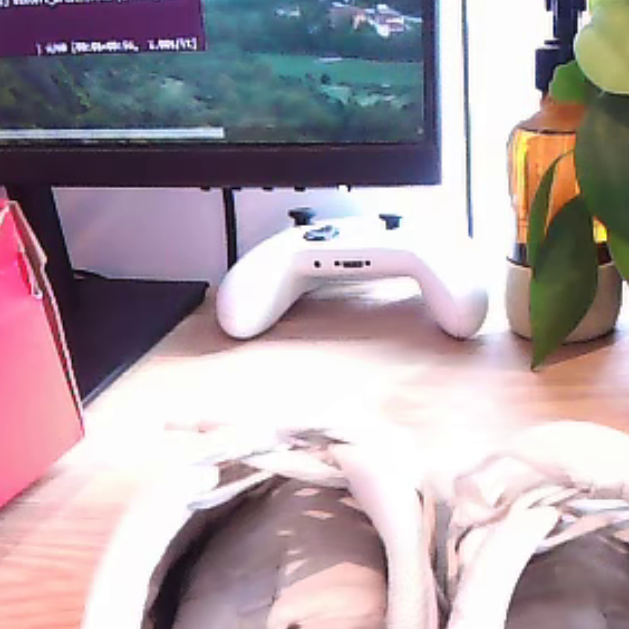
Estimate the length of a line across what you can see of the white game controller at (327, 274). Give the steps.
Physical size ≈ 14.3 cm
Edge pixels: (226, 274), (482, 274)
Apparent size = 482 − 226 = 256 px
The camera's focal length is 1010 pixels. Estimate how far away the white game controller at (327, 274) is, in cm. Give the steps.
Distance = focal length × physical size / apparent size = 1010 × 14.3 / 256 = 56.4 cm
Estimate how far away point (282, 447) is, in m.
0.268
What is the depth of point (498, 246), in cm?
56.5
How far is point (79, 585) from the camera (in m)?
0.384
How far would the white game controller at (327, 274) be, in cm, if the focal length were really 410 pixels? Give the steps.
Distance = focal length × physical size / apparent size = 410 × 14.3 / 256 = 22.9 cm
